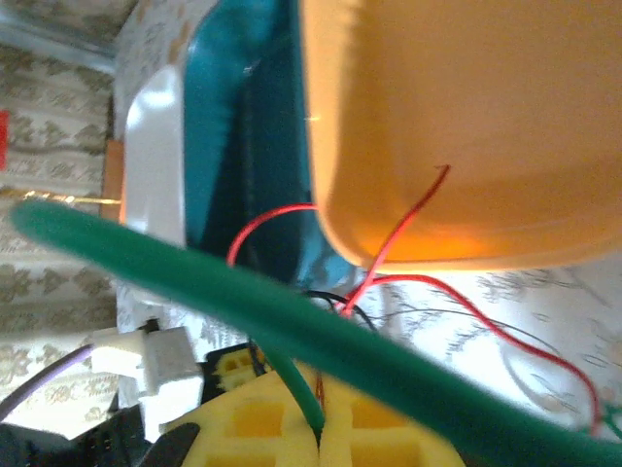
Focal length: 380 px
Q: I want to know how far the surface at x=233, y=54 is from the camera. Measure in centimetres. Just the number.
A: 34.5
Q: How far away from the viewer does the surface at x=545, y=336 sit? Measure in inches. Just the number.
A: 7.4
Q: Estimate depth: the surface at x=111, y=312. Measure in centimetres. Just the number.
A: 76.6
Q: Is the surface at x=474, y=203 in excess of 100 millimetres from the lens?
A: yes
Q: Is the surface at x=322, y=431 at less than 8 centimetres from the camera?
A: yes
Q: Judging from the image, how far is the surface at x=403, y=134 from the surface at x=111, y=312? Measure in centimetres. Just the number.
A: 73.7
